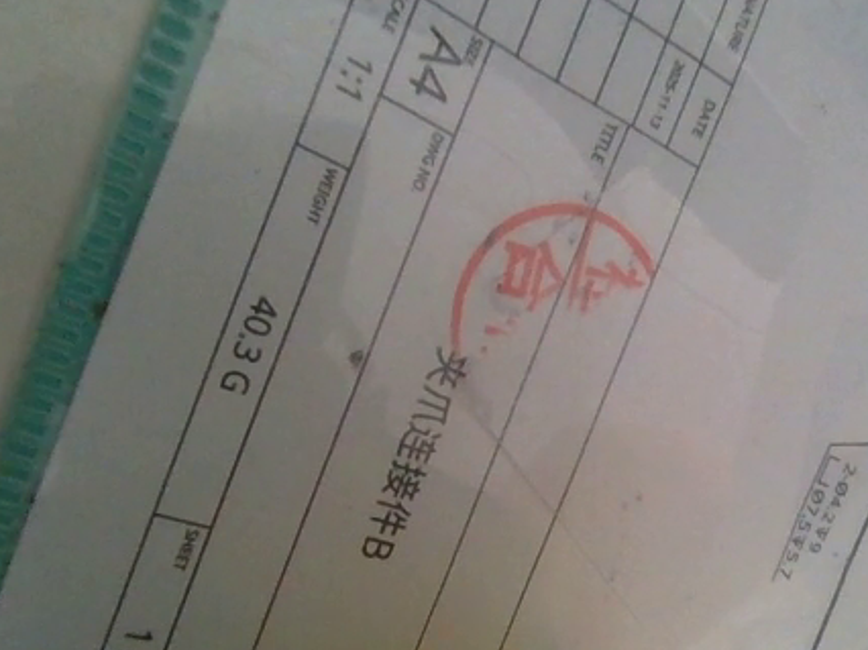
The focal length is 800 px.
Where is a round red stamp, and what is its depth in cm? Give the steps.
Position in the image: (559, 255)
Opposite edges: (518, 212), (554, 308)
Size in pixels = √((554 - 518)² + (308 - 212)²) = 103 px
Actual size ≈ 1.0 cm
Depth = focal length × actual size / size in pixels = 800 × 1.0 / 103 = 7.8 cm
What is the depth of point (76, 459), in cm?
6.5
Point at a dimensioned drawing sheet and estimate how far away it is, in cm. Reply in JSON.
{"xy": [689, 325], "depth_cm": 8.9}
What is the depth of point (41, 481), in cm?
6.5
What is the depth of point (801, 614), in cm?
10.7
